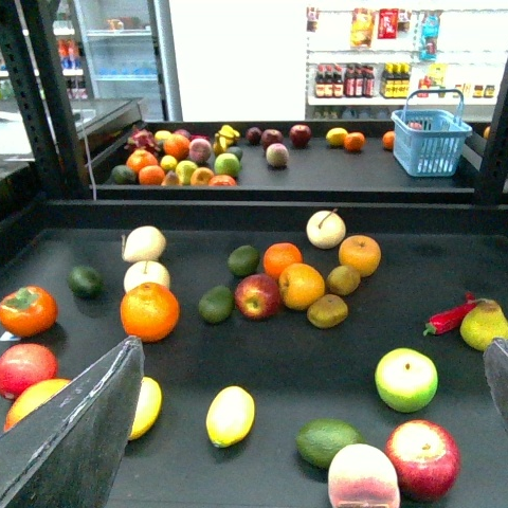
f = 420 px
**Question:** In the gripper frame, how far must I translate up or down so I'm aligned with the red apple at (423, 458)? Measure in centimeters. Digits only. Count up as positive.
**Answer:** -34.7

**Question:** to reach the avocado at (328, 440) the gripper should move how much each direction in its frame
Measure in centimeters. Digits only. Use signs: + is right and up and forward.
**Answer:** 5.4, -36.7, 24.8

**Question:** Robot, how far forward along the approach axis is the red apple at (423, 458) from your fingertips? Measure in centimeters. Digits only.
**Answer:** 21.0

